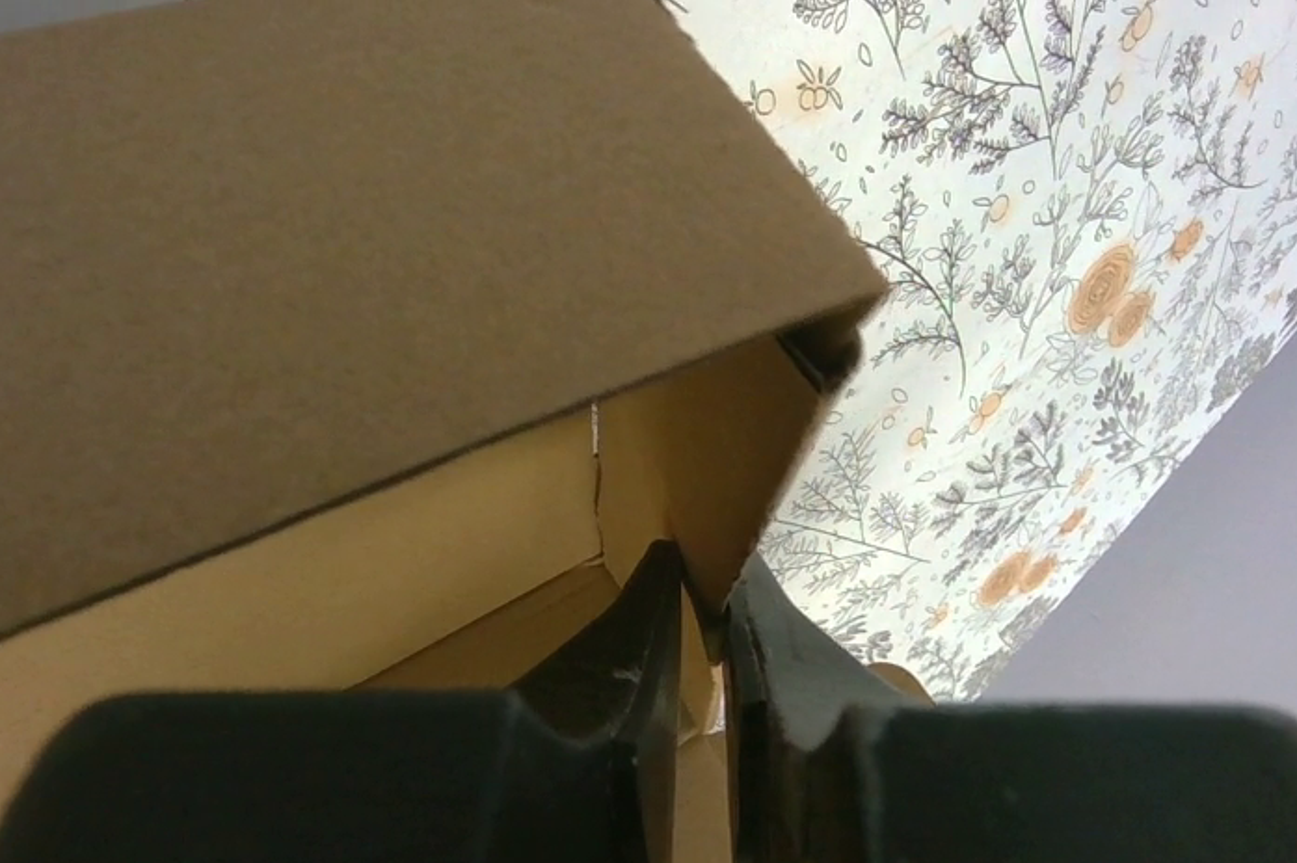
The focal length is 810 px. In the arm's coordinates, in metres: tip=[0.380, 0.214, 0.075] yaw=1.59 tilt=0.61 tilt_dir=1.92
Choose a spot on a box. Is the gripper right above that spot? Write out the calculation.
Box: at (330, 231)
Where the gripper would land: (659, 500)
Gap right in the image ≈ -0.047 m
Gap up in the image ≈ 0.078 m
Image right, in the arm's axes = (cos(yaw), sin(yaw)) = (cos(1.59), sin(1.59)) = (-0.019, 1.000)
Image up, in the arm's axes = (-sin(yaw), cos(yaw)) = (-1.000, -0.019)
Move = gap right × image right + gap up × image up = -0.047 × (-0.019, 1.000) + 0.078 × (-1.000, -0.019) = (-0.077, -0.048) m
Target = tip + move = (0.380, 0.214) + (-0.077, -0.048) = (0.303, 0.166) m
Length of the move = √((-0.077)² + (-0.048)²) = 0.091 m
Lined up (within 0.02 m)? 0.091 ≥ 0.02, so no
